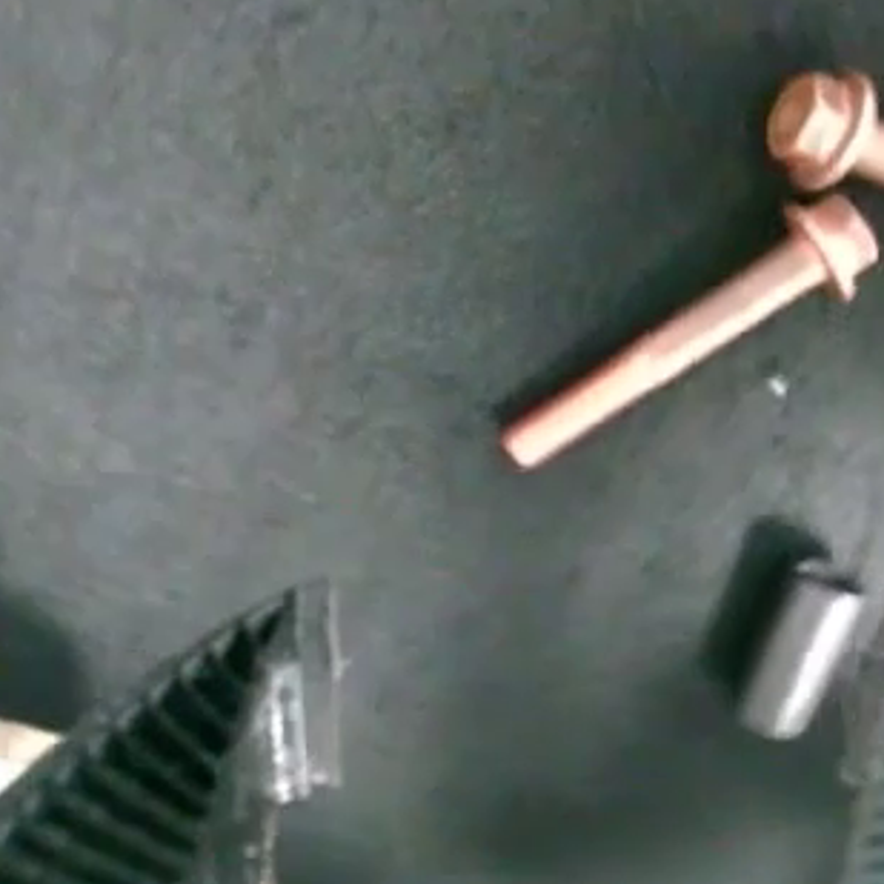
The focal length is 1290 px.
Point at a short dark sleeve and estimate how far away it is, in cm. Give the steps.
Pixel: (796, 650)
Edges: (765, 637), (840, 671)
Span in the image = √((840 - 765)² + (671 - 637)²) = 82 px
Physical span ≈ 1.7 cm
Depth = focal length × physical span / span in the image = 1290 × 1.7 / 82 = 26.7 cm
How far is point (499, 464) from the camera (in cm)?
23.9
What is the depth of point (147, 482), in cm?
23.7
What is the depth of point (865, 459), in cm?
24.2
